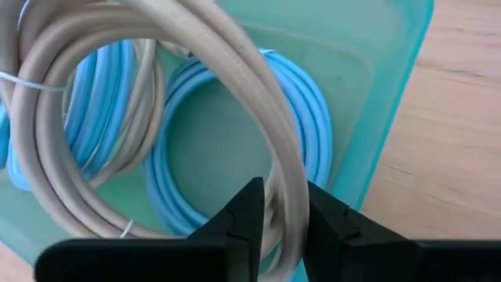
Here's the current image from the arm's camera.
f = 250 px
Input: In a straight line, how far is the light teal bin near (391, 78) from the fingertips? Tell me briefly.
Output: Around 3.5 in, I'd say.
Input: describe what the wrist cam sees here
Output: A black gripper at the bottom edge is at a beige cable coil, over a translucent teal bin with more blue and beige coils, on a light wood-look surface.
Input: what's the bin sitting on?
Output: a light wood-look surface
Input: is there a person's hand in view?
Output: no
